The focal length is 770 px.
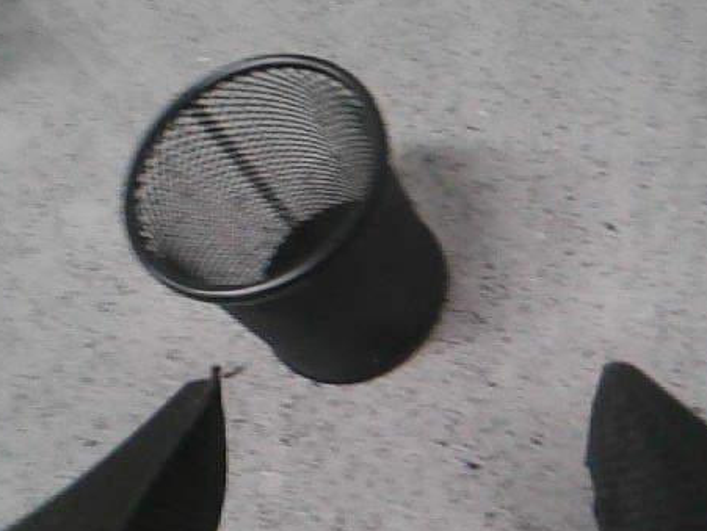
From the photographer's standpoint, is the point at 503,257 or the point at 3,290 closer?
the point at 503,257

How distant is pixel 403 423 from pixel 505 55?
17.5 cm

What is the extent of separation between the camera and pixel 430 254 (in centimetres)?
29.6

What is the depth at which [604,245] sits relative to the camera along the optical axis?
0.957ft

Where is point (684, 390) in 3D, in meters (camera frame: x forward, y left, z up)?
(0.259, -0.113, -0.043)

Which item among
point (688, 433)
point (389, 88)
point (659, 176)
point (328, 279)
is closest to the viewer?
point (688, 433)

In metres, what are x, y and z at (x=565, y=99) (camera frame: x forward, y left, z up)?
(0.327, -0.092, 0.072)

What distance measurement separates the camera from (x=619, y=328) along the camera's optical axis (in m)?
0.276

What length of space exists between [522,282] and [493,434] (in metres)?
0.060

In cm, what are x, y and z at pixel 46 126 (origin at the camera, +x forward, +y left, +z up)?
(42.7, 16.5, 7.6)

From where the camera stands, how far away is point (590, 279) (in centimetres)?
28.7

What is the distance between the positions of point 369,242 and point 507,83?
145mm

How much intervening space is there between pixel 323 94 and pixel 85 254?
0.562ft

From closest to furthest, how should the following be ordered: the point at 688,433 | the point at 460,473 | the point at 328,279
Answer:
the point at 688,433, the point at 328,279, the point at 460,473

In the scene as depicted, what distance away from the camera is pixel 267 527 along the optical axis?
0.288 meters

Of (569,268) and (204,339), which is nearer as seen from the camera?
(569,268)

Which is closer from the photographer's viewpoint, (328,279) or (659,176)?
(328,279)

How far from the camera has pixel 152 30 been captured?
1.429ft

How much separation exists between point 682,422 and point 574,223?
21.7 cm

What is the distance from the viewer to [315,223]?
1.091ft

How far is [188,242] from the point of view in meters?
0.276

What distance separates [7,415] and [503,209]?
23.0cm

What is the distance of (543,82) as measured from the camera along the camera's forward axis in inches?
13.16
